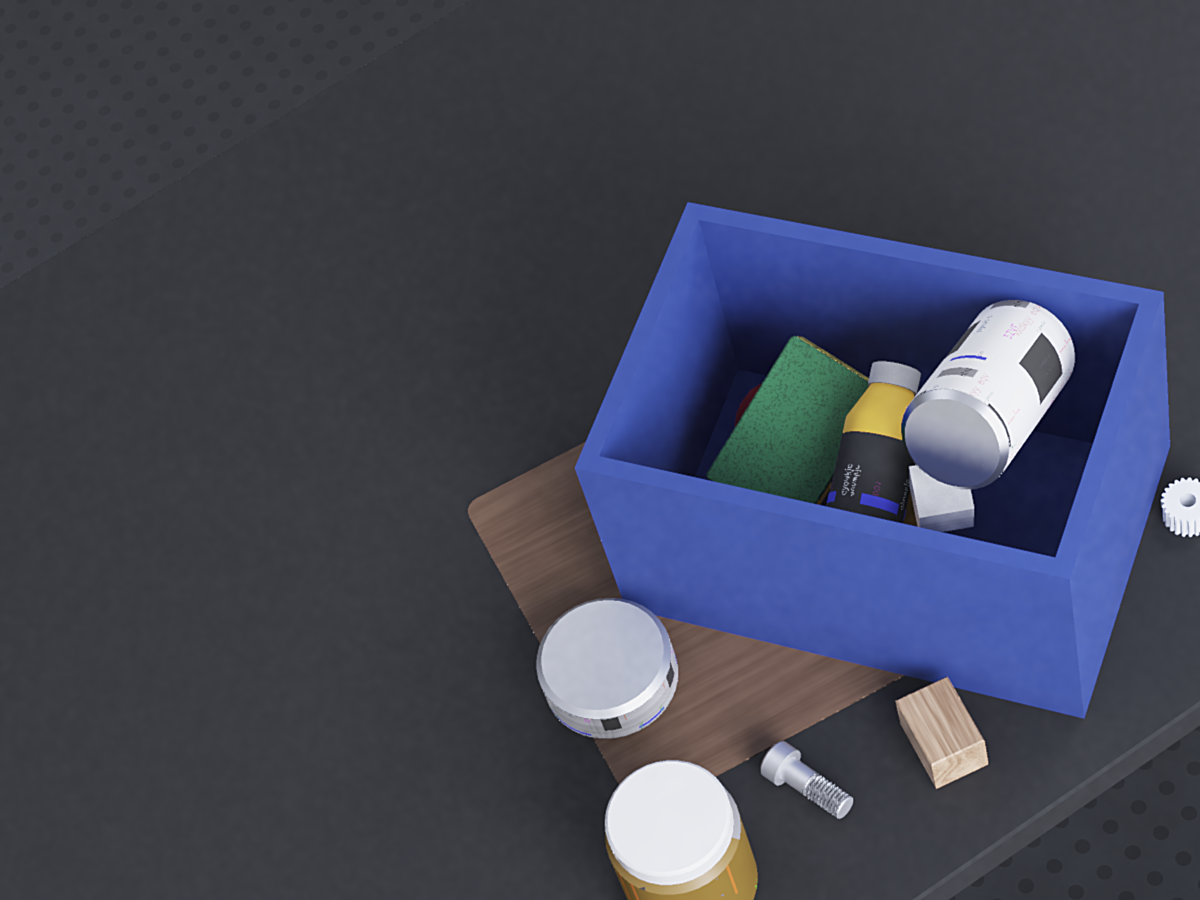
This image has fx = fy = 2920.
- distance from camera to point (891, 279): 1.8 meters
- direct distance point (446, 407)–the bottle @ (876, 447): 0.4 meters
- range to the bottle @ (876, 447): 1.7 meters
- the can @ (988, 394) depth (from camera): 1.7 meters
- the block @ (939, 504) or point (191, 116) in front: the block @ (939, 504)
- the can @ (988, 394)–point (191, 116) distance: 1.8 meters
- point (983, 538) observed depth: 1.8 meters
